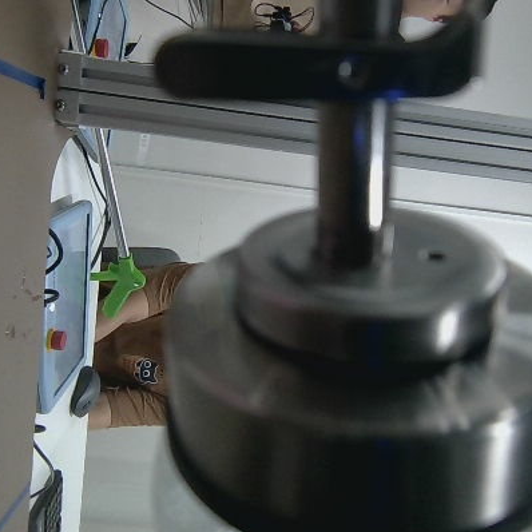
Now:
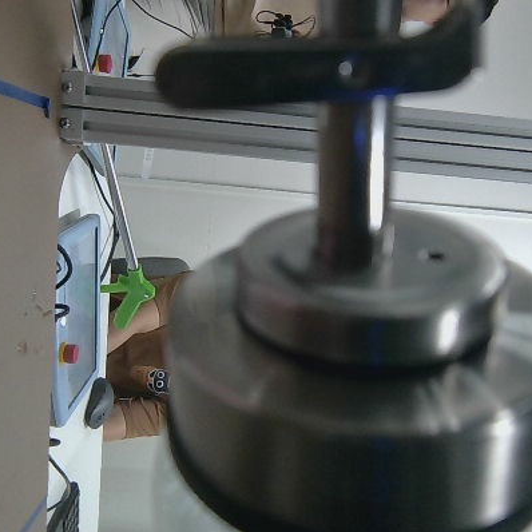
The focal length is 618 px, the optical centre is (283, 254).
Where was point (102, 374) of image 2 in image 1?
[89, 363]
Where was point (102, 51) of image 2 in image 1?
[99, 35]
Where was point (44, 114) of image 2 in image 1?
[40, 95]
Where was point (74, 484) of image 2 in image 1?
[57, 472]
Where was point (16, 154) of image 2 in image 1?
[10, 134]
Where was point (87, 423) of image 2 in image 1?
[73, 411]
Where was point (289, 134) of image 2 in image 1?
[288, 124]
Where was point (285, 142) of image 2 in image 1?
[283, 132]
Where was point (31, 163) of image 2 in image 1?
[25, 145]
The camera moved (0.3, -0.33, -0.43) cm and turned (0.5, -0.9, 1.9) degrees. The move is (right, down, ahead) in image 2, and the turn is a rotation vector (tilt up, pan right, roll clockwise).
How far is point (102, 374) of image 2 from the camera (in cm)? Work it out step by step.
Same point in image 1: (89, 363)
Lens distortion: small
Without the rotation = (89, 363) rotated by (-0.5, 0.9, -1.9) degrees = (103, 374)
Shift in x = 103 - 102 = 1 px, too small to triangulate
Depth by eye ≈ 130.2 cm
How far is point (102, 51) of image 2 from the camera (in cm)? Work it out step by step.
Same point in image 1: (99, 35)
Lens distortion: small
Without the rotation = (99, 35) rotated by (-0.5, 0.9, -1.9) degrees = (103, 48)
Shift in y = 48 - 51 = -3 px, too small to triangulate
Depth by eye ≈ 97.1 cm
